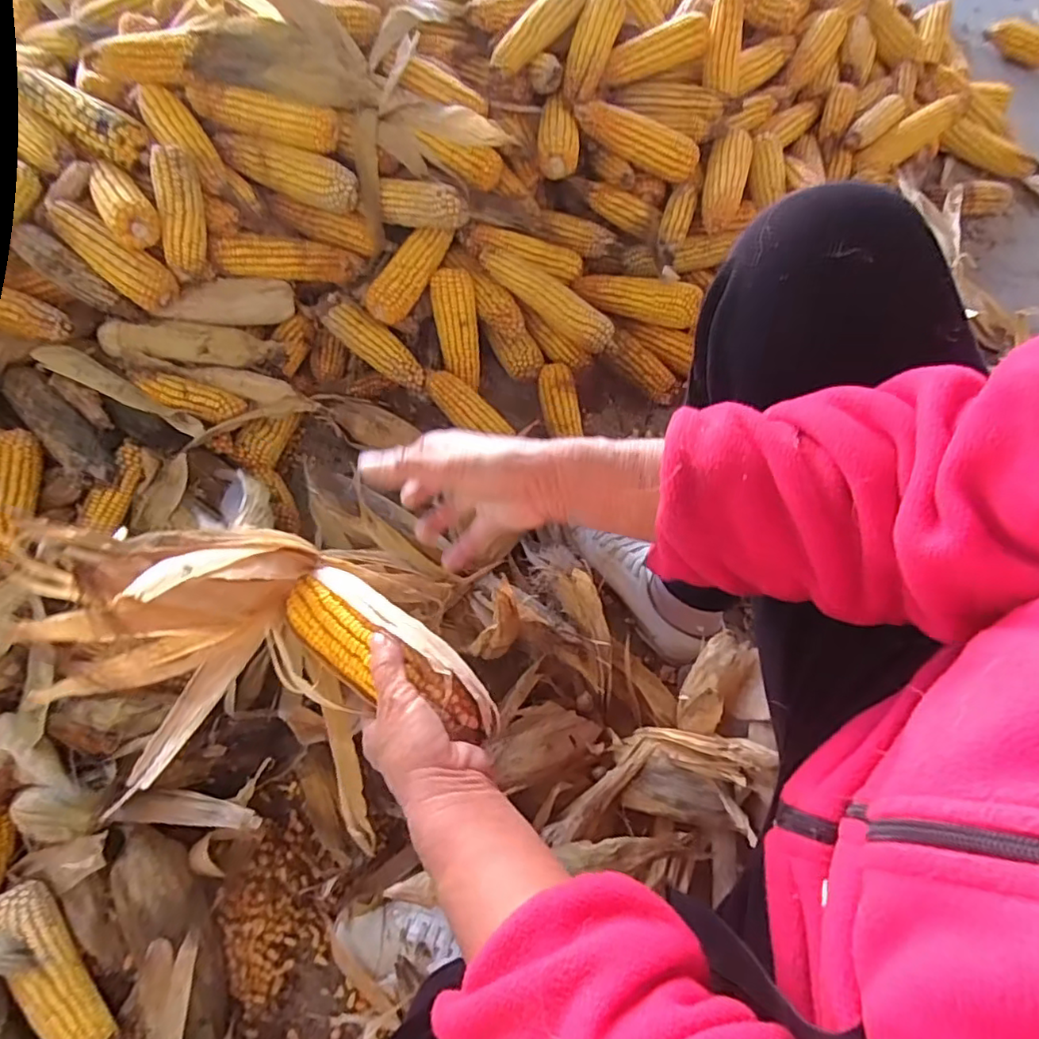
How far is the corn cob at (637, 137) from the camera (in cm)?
78.7
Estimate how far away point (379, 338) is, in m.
0.754
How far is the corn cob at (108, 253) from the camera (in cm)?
65.8
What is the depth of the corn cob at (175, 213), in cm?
66.1
